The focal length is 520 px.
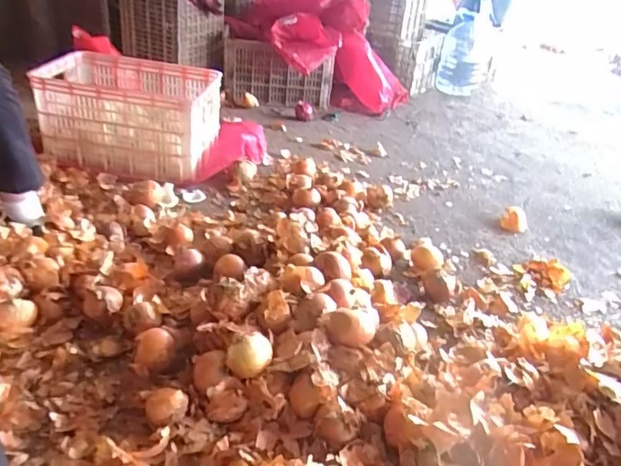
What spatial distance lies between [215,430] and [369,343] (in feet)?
0.982

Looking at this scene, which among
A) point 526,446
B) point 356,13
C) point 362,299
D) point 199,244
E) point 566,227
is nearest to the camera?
point 526,446

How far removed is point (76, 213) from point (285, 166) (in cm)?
60.6

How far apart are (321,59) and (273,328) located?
1.090 m

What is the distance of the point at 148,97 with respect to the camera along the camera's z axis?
1.309 metres

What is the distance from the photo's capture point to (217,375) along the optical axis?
0.880 m

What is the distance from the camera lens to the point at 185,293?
3.521ft

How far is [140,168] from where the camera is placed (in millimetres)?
1405

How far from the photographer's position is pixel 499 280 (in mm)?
1197

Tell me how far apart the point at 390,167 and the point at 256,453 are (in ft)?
3.395

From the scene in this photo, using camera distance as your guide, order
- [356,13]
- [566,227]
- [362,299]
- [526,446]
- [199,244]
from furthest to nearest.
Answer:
[356,13]
[566,227]
[199,244]
[362,299]
[526,446]

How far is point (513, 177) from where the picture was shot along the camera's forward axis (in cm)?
160.7

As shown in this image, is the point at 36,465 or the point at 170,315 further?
the point at 170,315

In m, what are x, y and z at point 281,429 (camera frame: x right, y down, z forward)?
(-0.048, 0.327, 0.869)

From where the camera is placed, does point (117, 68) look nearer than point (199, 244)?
No

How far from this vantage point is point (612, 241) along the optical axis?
1.337 meters

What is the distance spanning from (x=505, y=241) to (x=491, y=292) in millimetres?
225

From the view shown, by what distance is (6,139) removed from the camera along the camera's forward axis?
100.1cm

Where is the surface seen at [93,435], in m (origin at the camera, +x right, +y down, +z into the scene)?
(-0.332, 0.311, 0.814)

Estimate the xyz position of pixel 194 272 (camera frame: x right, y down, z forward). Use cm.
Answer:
(-25.2, 8.6, 114.2)

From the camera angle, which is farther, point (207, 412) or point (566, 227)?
point (566, 227)

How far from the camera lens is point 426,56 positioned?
1.855 m

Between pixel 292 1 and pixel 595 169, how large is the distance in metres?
1.118
